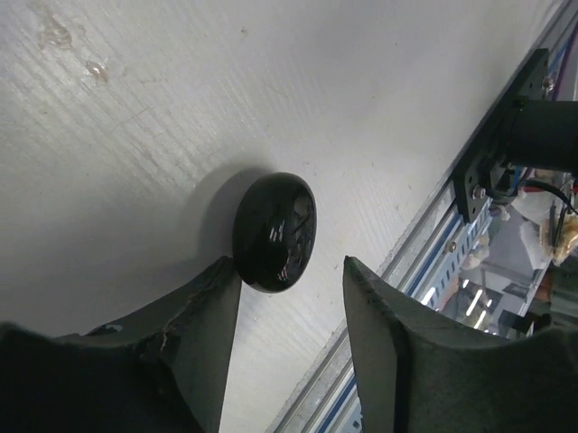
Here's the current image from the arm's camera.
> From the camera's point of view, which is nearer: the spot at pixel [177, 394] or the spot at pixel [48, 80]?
spot at pixel [177, 394]
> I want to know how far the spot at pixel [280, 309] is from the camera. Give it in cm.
18.3
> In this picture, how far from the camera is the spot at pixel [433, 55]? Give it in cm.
22.1
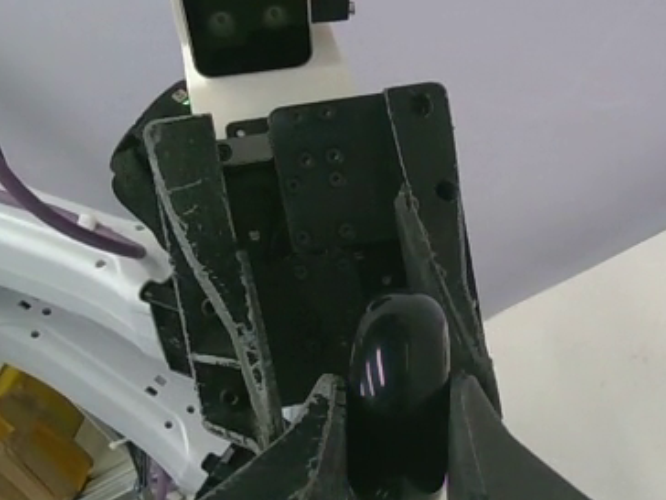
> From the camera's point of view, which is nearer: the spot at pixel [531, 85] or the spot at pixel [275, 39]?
spot at pixel [275, 39]
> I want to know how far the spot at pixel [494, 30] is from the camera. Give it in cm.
70.5
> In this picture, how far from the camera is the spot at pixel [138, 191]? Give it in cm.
33.2
